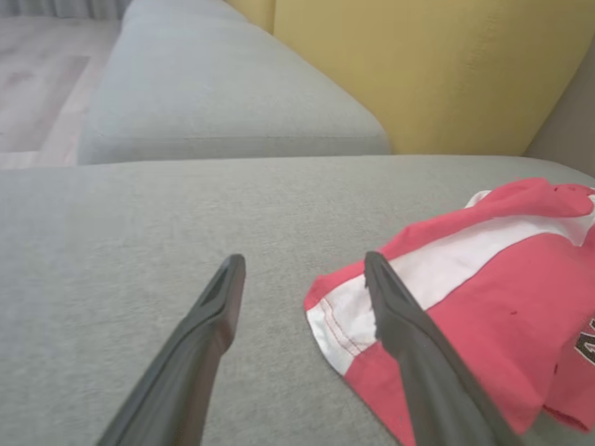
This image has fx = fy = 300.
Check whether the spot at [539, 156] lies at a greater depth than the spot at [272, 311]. yep
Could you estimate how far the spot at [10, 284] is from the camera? Approximately 18.2 cm.
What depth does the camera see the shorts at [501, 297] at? I'd say 16.1 cm.
